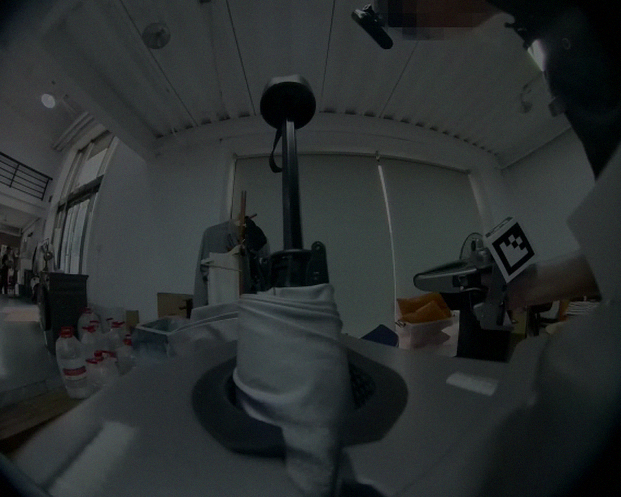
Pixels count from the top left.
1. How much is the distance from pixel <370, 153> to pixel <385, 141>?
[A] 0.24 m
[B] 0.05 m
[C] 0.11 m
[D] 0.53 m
A
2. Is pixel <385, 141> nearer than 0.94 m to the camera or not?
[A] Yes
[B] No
B
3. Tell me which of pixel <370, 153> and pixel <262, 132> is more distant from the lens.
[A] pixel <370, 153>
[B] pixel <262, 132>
A
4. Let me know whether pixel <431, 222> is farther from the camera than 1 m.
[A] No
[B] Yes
B
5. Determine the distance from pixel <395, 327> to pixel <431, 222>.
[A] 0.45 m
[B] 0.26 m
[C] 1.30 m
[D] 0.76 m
C
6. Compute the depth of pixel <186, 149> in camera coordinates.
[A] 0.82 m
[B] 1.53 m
B
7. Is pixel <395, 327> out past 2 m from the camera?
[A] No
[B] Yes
A
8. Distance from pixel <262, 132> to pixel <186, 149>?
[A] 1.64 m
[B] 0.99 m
B
